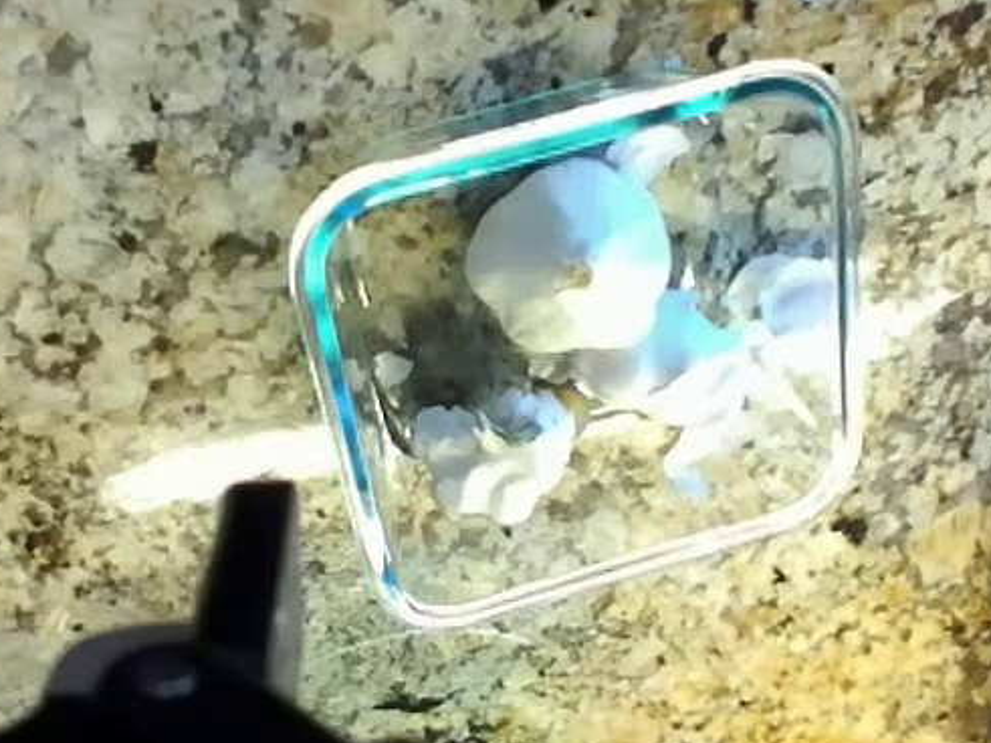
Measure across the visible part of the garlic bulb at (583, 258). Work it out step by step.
True size ≈ 5.8 cm
Edges: (499, 319), (657, 206)
Apparent size = sqrt((657 - 499)^2 + (319 - 206)^2) = 194 px
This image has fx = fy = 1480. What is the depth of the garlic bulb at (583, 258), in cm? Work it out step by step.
Depth = focal length * true size / apparent size = 1480 * 5.8 / 194 = 44.2 cm
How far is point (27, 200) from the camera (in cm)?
43.3
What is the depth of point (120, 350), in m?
0.466
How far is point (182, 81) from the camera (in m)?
0.424
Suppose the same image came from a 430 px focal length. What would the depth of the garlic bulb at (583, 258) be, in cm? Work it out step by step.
Depth = focal length * true size / apparent size = 430 * 5.8 / 194 = 12.9 cm
